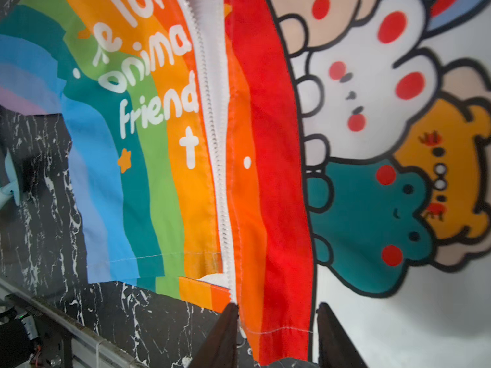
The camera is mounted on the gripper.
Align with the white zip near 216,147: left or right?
left

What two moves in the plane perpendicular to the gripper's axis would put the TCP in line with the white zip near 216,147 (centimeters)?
left: 4.8 cm, up: 4.1 cm

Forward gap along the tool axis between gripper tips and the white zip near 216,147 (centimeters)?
9.7 cm

